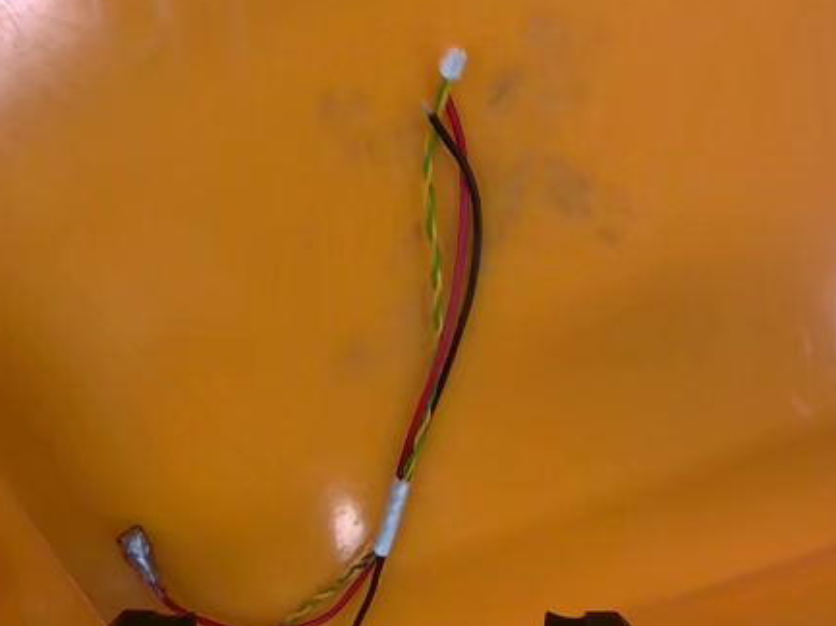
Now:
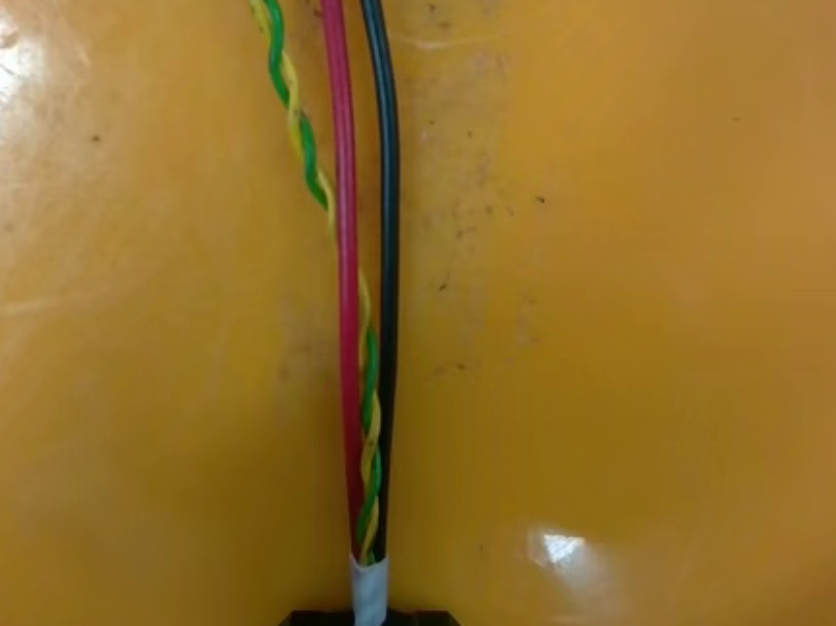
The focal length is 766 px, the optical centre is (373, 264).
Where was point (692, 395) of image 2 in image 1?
[501, 424]
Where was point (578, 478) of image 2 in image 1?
[444, 445]
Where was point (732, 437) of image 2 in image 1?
[511, 447]
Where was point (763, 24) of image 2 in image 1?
[572, 295]
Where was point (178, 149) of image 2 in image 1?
[343, 260]
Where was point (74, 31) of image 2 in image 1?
[324, 204]
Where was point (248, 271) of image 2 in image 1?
[347, 315]
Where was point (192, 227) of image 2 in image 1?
[333, 290]
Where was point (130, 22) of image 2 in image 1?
[347, 209]
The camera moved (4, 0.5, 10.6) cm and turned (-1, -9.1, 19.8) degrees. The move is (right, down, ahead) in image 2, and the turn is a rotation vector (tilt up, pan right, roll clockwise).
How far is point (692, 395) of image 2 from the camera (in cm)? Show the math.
In image 1: (501, 424)
Lens distortion: small
Corrected for the turn = (501, 424) rotated by (1, 9.1, -19.8) degrees = (675, 341)
Disparity in y = 341 - 395 = -54 px
Pixels from centre = 341 - 264 = 77 px
Depth = (focal length · move down - pixels from centre · move ahead) / disparity = (766 · 0.5 - 77 · 10.6) / (-54) = (383 - 816.2) / (-54) = -433.2 / (-54) = 8.0 cm
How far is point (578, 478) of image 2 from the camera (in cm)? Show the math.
In image 1: (444, 445)
Lens distortion: small
Corrected for the turn = (444, 445) rotated by (1, 9.1, -19.8) degrees = (624, 380)
Disparity in y = 380 - 478 = -98 px
Pixels from centre = 380 - 264 = 116 px
Depth = (focal length · move down - pixels from centre · move ahead) / disparity = (766 · 0.5 - 116 · 10.6) / (-98) = (383 - 1229.6) / (-98) = -846.6 / (-98) = 8.6 cm
